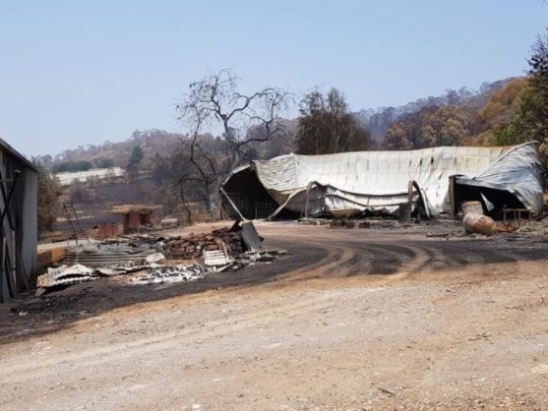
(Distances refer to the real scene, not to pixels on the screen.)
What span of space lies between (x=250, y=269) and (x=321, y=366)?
328 inches

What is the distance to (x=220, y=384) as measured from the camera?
18.7 ft

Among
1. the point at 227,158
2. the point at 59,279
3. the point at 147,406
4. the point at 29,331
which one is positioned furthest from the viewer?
the point at 227,158

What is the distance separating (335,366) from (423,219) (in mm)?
26403

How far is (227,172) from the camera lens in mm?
46961

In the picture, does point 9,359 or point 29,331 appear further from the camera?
point 29,331

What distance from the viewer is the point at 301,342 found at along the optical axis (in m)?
7.10

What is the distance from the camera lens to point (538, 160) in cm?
3333

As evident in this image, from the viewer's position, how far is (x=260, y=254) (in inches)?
654

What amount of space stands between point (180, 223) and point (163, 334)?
2921cm

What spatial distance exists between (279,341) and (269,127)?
142ft

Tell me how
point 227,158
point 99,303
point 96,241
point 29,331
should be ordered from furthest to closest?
point 227,158, point 96,241, point 99,303, point 29,331

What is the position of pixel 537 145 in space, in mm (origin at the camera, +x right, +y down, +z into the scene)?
(14858, -3410, 35087)

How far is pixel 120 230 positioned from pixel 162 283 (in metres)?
18.8

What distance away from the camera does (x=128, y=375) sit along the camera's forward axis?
616 cm

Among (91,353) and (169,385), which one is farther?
(91,353)

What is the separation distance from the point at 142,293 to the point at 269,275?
109 inches

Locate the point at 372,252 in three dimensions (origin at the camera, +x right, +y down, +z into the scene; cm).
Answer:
(266, 126, 1677)

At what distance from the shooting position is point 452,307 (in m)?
8.59

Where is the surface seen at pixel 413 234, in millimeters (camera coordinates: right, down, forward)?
(5331, 1108, 23706)

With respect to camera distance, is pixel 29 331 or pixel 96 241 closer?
pixel 29 331

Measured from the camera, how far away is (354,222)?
2983cm

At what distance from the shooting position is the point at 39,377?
20.6ft
